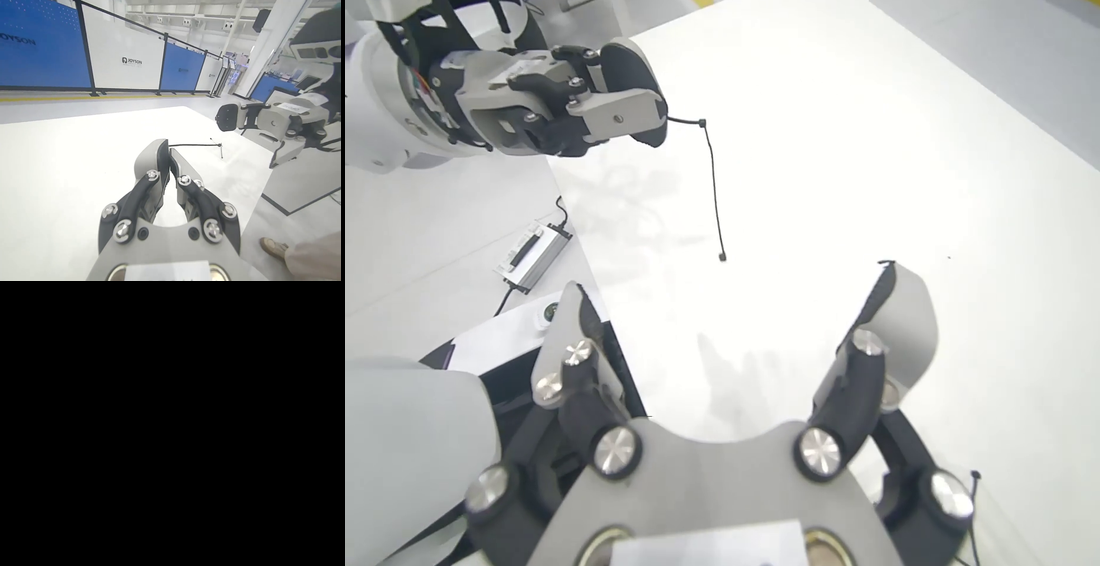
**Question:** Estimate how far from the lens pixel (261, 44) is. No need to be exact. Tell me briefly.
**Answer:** About 3.2 m.

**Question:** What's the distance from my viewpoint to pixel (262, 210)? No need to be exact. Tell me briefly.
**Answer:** It's about 1.1 m away.

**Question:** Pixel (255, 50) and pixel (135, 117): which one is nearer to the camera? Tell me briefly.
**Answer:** Pixel (135, 117) is closest.

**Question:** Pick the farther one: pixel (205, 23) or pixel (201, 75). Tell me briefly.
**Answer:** Pixel (205, 23), I'd say.

